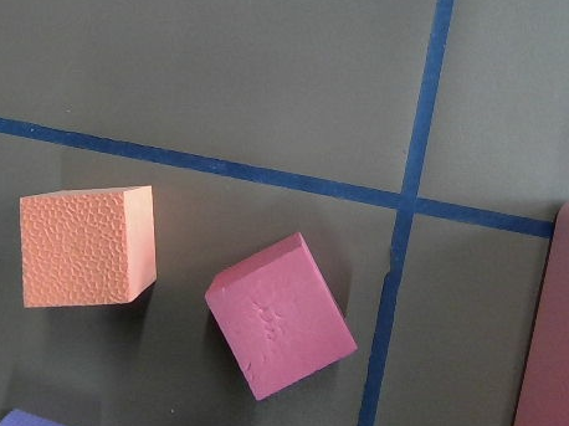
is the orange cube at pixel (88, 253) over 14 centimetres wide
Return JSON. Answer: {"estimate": false}
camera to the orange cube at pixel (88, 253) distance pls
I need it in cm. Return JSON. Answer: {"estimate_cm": 31.1}
